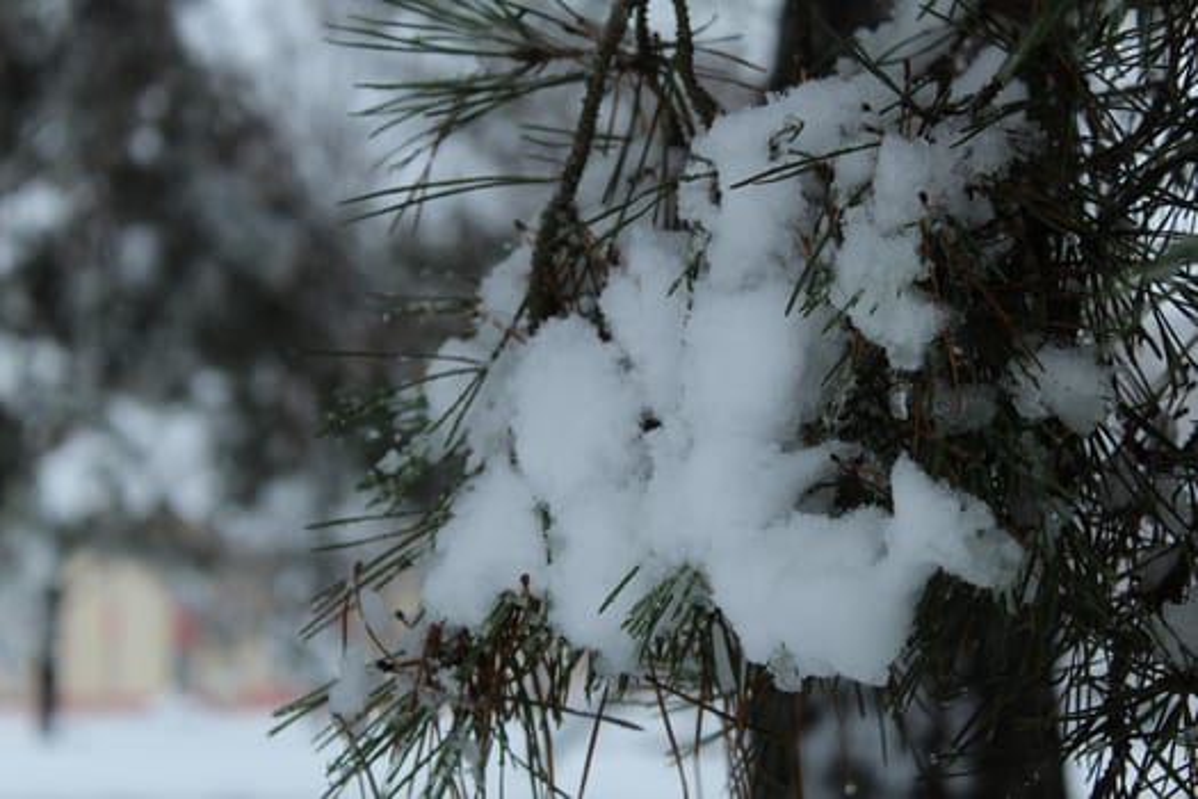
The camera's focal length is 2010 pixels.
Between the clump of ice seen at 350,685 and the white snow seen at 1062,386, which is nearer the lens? Looks like the white snow.
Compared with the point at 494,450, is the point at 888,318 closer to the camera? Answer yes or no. Yes
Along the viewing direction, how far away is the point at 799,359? I'd say 1017mm.
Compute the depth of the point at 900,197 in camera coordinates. Roughly 1000mm.
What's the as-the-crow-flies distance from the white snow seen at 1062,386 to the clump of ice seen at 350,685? Just about 446mm.
